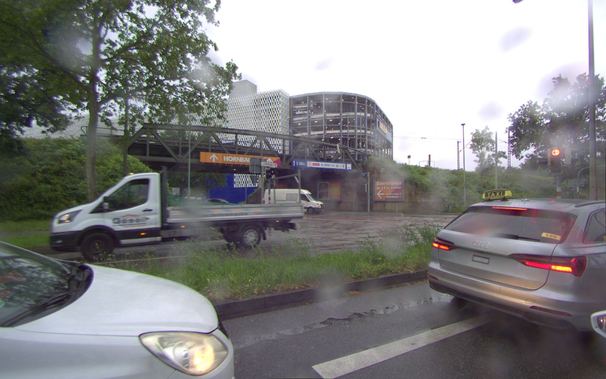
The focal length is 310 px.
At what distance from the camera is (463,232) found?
371cm

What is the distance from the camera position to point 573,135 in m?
52.3

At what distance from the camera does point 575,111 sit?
47.5 m

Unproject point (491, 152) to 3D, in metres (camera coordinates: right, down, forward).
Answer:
(27.14, -5.52, 45.18)

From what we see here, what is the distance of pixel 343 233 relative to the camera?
1306cm

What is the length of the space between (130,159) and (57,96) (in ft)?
36.5

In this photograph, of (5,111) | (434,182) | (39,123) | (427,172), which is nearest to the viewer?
(5,111)

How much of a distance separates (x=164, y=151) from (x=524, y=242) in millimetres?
32983

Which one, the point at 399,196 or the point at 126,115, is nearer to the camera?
the point at 126,115

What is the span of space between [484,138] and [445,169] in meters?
6.82

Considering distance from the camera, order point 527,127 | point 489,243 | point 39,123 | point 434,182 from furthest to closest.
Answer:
point 527,127 → point 434,182 → point 39,123 → point 489,243

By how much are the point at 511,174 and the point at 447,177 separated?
22.5 metres

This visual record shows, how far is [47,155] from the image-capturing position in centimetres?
2305

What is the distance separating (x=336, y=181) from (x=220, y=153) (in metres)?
17.0

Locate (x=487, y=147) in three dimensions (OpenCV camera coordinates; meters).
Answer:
(27.12, -6.28, 46.37)

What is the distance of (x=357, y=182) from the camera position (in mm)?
42048

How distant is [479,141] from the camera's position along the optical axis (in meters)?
47.6

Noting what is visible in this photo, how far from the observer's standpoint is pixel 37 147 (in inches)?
930

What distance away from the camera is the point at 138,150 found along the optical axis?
3060cm

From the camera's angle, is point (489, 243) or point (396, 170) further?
point (396, 170)

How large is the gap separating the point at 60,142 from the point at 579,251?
3144cm

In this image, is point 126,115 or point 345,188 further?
point 345,188

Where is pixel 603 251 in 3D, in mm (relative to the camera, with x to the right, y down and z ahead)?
(3052, 590, 3185)
